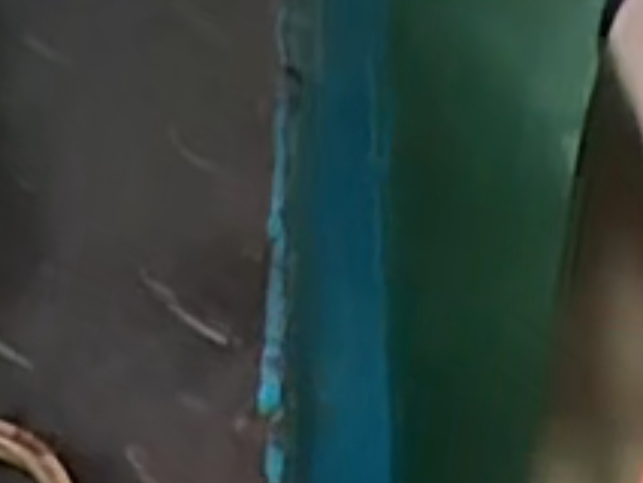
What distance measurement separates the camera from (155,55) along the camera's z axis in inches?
14.47

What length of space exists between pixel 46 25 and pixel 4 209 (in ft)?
0.180

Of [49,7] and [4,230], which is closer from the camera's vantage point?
[4,230]

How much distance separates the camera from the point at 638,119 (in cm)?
43.2

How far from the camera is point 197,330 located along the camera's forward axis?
0.317m

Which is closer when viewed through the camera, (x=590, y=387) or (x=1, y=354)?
(x=1, y=354)

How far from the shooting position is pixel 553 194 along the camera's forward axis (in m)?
1.378

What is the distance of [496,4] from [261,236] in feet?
3.306

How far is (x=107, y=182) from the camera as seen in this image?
34.3 centimetres

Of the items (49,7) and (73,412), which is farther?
(49,7)

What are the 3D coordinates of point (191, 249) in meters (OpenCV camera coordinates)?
(-0.025, 0.001, 0.330)

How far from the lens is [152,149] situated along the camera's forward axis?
348 millimetres

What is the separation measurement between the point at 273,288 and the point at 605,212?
178mm

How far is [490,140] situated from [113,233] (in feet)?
3.416

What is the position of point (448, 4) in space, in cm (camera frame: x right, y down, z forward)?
(9.9, -18.5, 130.7)

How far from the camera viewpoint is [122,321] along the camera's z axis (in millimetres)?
321

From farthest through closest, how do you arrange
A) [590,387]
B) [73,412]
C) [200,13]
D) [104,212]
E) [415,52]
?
[415,52], [590,387], [200,13], [104,212], [73,412]

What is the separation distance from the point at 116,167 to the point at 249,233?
35mm

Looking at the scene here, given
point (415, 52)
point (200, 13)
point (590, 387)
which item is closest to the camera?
point (200, 13)

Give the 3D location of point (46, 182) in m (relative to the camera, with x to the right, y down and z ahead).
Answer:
(-0.055, -0.012, 0.345)

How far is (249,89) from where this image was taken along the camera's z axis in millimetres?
356

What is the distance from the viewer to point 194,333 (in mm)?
317
